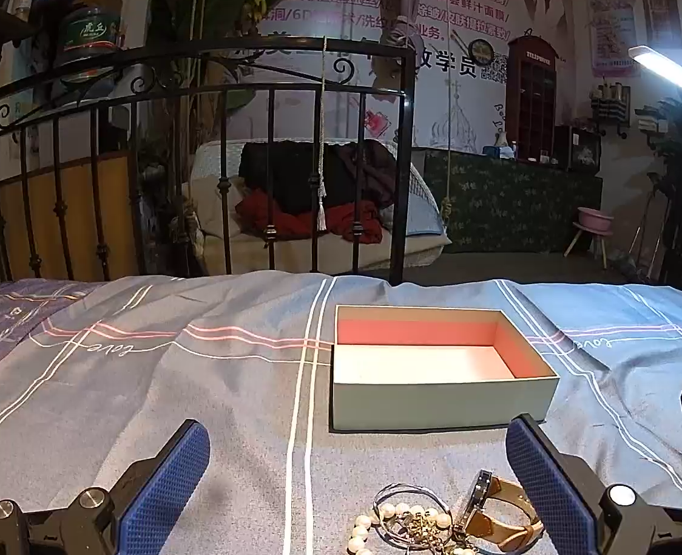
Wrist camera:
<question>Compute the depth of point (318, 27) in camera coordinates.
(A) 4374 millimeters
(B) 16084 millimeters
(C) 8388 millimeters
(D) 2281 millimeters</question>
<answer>D</answer>
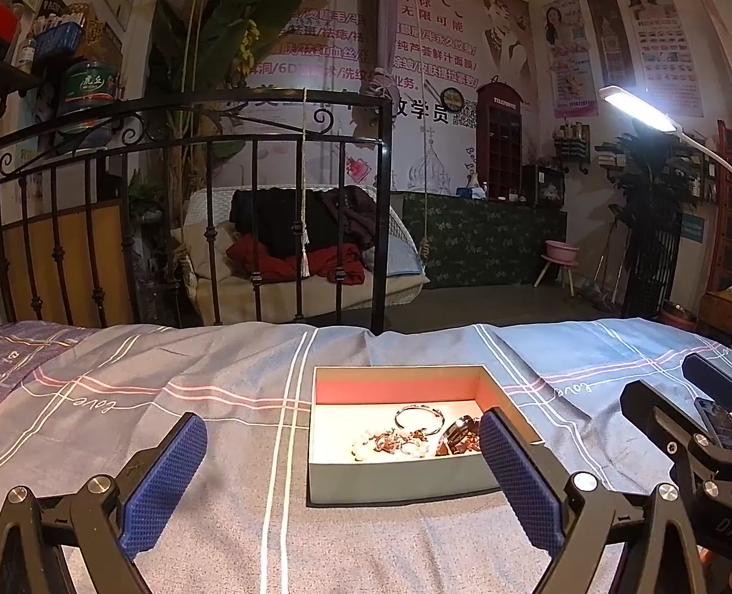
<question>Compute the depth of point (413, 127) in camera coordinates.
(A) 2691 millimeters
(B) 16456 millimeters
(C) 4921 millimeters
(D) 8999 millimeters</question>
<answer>A</answer>
